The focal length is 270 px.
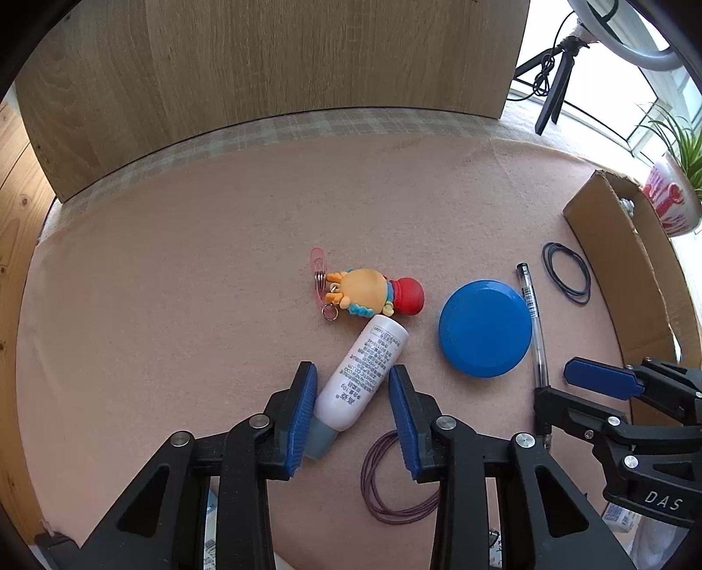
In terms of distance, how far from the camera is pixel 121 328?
0.399 feet

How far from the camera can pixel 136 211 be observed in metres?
0.154

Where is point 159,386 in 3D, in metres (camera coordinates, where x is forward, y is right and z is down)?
(0.114, -0.105, 0.048)

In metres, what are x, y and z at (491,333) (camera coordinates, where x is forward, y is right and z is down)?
(0.120, 0.069, 0.017)

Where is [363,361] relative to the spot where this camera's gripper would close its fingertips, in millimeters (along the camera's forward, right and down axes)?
(-17, 5, -8)

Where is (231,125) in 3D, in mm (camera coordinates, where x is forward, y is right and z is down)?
(198, -114, -164)

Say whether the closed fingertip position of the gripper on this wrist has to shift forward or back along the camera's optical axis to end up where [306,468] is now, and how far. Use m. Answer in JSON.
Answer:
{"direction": "back", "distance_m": 0.021}

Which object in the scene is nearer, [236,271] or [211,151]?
[236,271]

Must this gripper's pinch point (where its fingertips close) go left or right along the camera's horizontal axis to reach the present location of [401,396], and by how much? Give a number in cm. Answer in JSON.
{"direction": "right", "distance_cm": 1.8}

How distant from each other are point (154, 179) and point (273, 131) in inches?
4.44

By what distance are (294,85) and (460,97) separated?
7.29 inches

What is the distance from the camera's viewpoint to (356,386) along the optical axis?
110 millimetres

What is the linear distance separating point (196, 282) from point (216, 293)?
0.016m

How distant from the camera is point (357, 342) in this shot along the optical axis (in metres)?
0.120

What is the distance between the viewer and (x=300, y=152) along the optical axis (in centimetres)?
18.4

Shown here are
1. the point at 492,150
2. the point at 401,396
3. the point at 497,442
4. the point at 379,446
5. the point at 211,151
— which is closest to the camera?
the point at 497,442

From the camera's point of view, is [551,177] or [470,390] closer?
[470,390]

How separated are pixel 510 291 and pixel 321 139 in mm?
180

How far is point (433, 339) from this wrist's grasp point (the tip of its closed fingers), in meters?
0.047

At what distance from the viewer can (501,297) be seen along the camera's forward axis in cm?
12.2

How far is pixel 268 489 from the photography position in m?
0.103

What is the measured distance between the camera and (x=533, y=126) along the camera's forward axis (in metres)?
0.277

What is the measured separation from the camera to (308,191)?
0.169m

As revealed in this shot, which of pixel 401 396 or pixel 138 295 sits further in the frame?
pixel 138 295

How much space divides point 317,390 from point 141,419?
0.105m

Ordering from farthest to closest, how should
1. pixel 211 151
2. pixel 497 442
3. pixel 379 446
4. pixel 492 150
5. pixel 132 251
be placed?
1. pixel 492 150
2. pixel 211 151
3. pixel 132 251
4. pixel 379 446
5. pixel 497 442
